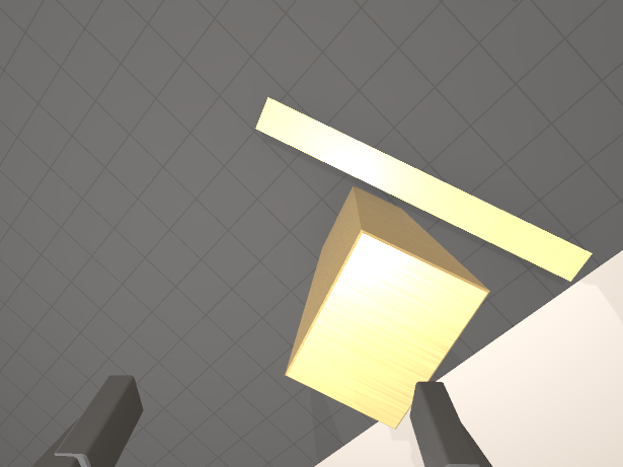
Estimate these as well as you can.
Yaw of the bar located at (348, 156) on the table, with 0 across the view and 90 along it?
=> approximately 26 degrees
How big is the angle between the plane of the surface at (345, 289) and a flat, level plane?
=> approximately 0 degrees
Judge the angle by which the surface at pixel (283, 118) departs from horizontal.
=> approximately 0 degrees
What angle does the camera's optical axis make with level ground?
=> approximately 76 degrees
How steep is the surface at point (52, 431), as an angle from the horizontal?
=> approximately 0 degrees
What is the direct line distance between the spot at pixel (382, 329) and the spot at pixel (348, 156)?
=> approximately 18cm
